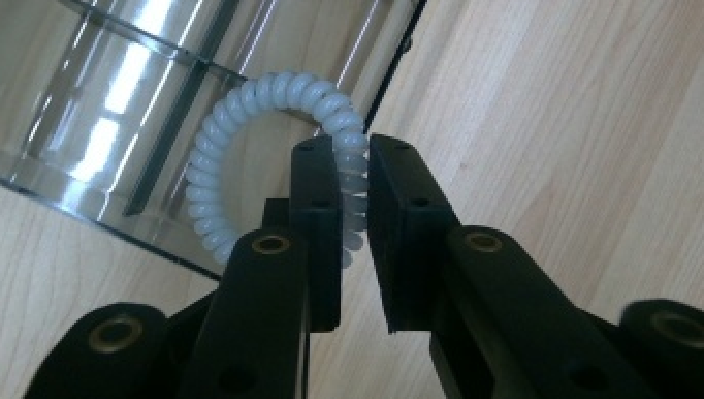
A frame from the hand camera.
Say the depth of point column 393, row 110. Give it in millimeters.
183 mm from the camera.
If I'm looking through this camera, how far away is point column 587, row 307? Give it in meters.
Depth: 0.201 m.
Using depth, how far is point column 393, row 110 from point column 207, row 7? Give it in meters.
They're about 0.085 m apart.
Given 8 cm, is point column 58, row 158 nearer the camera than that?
No.
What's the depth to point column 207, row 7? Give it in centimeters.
About 17.0 cm from the camera.
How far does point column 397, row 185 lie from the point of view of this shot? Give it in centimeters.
About 9.0 cm.
